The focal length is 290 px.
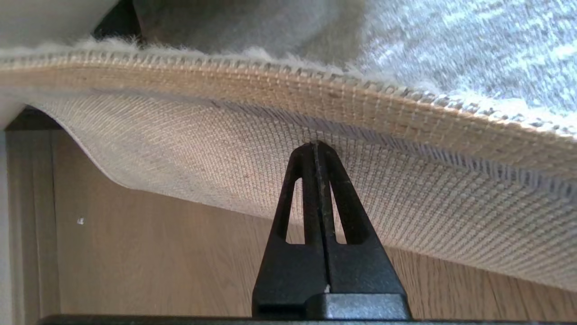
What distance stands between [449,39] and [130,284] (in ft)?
1.722

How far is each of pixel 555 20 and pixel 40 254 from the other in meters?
0.822

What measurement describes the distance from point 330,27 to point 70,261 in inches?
25.20

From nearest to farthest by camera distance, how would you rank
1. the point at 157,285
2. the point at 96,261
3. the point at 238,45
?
the point at 238,45 → the point at 157,285 → the point at 96,261

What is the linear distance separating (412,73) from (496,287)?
0.167 m

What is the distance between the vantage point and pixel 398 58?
235mm

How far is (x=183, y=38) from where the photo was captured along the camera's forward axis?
39.2cm

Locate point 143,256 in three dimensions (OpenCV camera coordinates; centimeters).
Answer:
(-22.5, 14.2, 43.9)

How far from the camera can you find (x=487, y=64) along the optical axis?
0.653 feet

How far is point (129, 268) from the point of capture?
45.8 cm

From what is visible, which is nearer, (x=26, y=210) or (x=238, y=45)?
(x=238, y=45)

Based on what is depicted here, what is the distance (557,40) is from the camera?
180 mm

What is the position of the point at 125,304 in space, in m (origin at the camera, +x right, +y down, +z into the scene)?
(-0.266, 0.225, 0.461)

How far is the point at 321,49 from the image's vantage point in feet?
0.901

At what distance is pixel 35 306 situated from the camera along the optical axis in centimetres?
55.4

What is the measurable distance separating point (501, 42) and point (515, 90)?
0.113 ft

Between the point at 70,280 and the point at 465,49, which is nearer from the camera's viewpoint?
the point at 465,49

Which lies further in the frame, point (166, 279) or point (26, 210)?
point (26, 210)

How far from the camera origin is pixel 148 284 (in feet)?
1.405

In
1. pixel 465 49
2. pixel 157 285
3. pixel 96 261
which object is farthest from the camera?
pixel 96 261

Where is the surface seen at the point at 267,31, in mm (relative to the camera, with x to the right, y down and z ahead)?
(-25, -142, 312)

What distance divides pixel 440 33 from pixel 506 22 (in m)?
0.040

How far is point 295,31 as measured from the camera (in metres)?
0.293
